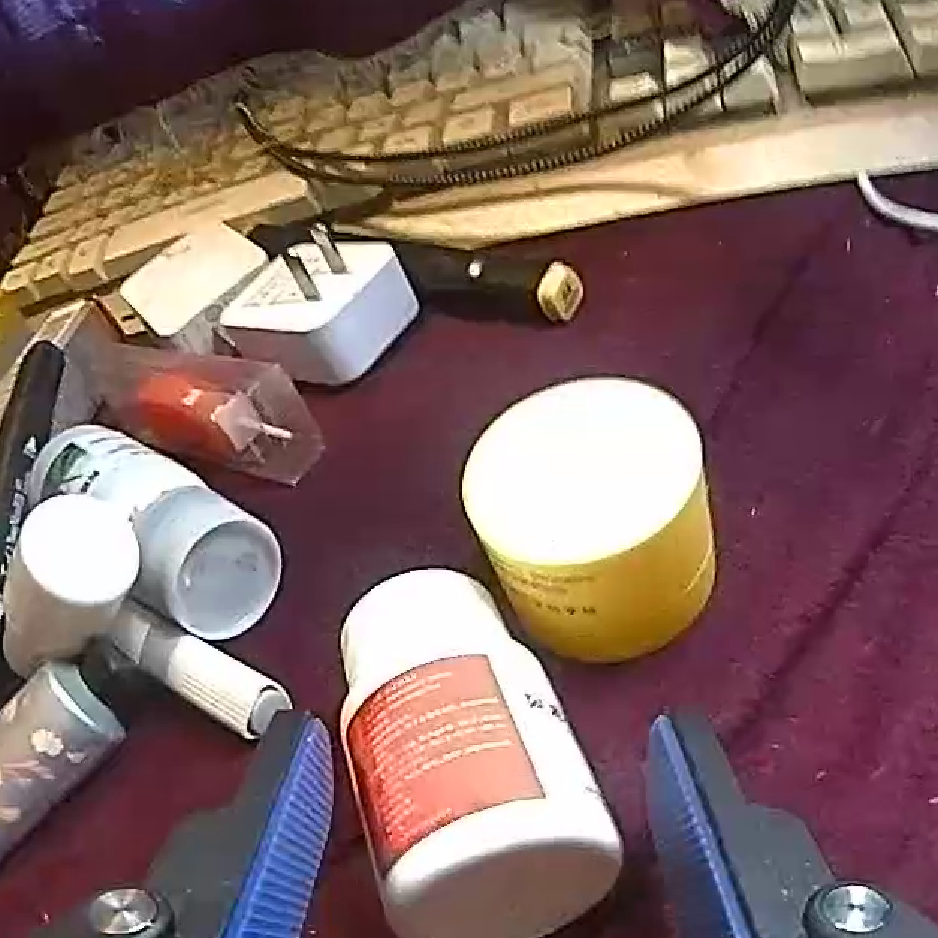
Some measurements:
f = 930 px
Of the red label and the yellow jar, the larger object in real life is the yellow jar.
Which way the yellow jar moves to reach the white plug adapter, left or right in the image: left.
From the camera's view, relative to the keyboard near (531, 83), the white plug adapter is on the left.
toward the keyboard near (531, 83), the camera-relative depth direction for the yellow jar: farther
The red label lies, in relation to the white plug adapter, on the right side of it in the image.
toward the red label, the camera-relative depth direction for the keyboard near (531, 83): closer
